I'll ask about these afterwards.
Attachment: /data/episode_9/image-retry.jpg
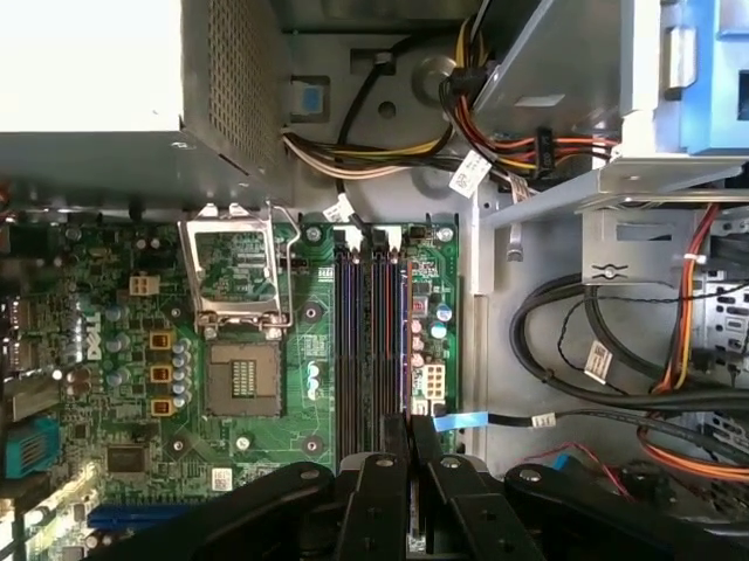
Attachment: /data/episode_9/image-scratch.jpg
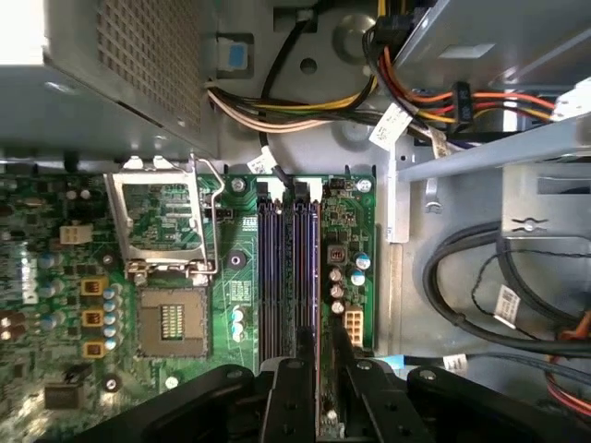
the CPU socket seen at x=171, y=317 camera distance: 0.213 m
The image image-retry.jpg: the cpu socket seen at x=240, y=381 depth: 0.256 m
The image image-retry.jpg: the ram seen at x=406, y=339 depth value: 0.248 m
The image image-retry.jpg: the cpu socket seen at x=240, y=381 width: 0.041 m
